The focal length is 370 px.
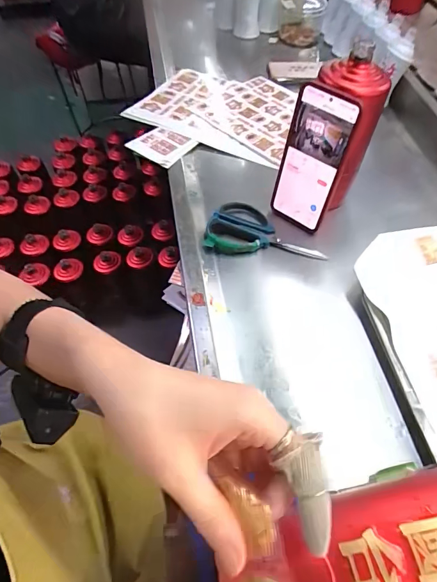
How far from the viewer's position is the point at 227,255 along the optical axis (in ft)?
1.619

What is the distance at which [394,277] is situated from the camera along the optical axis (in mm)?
499

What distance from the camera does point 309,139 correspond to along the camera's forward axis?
460 mm

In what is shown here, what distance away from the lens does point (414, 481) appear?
0.222 m

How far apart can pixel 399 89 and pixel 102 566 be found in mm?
923

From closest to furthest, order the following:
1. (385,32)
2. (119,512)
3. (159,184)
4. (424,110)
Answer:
(119,512) → (424,110) → (385,32) → (159,184)

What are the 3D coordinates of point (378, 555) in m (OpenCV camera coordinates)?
(0.089, 0.147, 0.187)

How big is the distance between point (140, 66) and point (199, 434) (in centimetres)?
163.7

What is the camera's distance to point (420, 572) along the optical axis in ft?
0.582

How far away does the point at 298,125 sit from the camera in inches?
18.37

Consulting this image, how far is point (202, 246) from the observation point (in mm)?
493

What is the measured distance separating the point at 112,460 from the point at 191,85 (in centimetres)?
68.6

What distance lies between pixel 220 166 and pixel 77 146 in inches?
37.53

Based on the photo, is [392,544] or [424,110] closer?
[392,544]

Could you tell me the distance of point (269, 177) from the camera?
1.940 ft

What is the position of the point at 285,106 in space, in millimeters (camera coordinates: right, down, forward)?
(132, -356, 737)

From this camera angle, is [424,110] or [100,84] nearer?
[424,110]

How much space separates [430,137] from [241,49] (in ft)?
1.739

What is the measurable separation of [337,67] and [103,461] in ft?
1.782

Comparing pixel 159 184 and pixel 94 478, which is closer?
pixel 94 478

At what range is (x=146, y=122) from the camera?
68.8 centimetres

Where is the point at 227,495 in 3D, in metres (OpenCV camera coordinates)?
(0.005, 0.117, 0.200)

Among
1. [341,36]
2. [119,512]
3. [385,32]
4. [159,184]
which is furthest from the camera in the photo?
[159,184]
